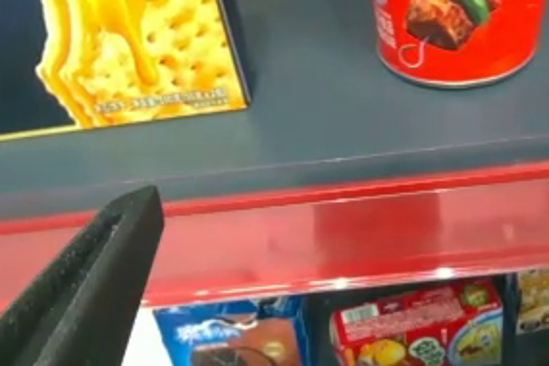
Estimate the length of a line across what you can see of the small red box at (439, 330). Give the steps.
True span ≈ 14.1 cm
Opposite edges: (338, 353), (502, 317)
Span in pixels = √((502 − 338)² + (353 − 317)²) = 168 px
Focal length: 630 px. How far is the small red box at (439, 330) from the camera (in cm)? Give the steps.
Depth = focal length × true span ÷ span in pixels = 630 × 14.1 ÷ 168 = 52.9 cm
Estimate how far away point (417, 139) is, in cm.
23.2
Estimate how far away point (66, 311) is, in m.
0.09
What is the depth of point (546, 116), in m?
0.23
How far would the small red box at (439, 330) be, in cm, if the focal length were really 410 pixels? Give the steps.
Depth = focal length × true span ÷ span in pixels = 410 × 14.1 ÷ 168 = 34.4 cm
